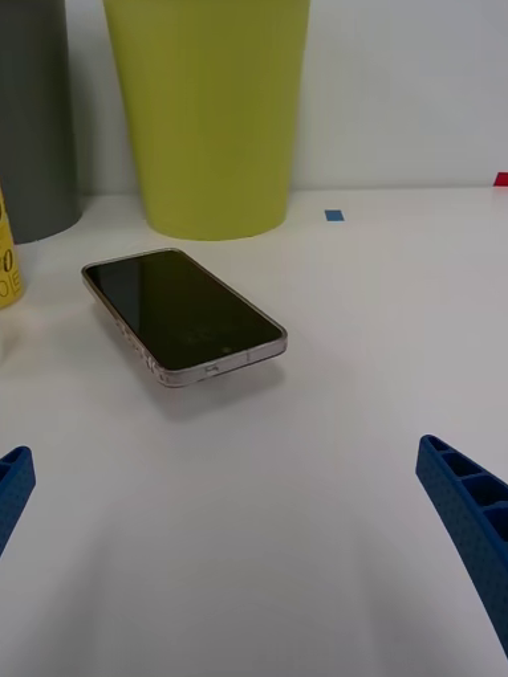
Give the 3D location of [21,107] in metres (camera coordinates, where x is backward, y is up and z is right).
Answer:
(-0.461, 0.216, -0.217)

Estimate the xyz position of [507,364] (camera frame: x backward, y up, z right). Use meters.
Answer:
(-0.341, -0.017, 0.161)

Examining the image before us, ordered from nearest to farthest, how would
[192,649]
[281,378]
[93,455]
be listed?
[192,649] → [93,455] → [281,378]

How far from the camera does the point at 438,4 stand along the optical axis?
0.561m

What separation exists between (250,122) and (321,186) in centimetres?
22.8

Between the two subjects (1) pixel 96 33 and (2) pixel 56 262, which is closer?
(2) pixel 56 262

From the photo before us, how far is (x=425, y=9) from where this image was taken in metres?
0.563

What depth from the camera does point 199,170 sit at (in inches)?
19.04

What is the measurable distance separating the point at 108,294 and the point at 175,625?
208mm

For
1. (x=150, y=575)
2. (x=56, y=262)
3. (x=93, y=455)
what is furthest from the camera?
(x=56, y=262)

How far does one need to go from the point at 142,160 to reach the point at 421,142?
35.7 cm

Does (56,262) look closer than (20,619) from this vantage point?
No

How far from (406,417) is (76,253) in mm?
355

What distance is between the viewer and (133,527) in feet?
0.763

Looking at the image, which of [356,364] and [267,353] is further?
[356,364]

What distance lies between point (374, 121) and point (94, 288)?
0.449 m

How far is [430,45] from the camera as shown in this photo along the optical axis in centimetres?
58.5

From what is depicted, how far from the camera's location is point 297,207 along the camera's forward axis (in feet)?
2.025

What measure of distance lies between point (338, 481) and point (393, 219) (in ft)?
1.293

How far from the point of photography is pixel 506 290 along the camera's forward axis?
0.428 m

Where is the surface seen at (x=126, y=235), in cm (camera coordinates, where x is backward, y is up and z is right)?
(-54.4, 11.1, -13.6)

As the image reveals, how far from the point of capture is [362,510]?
0.242 metres

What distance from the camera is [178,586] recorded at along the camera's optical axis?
8.25 inches
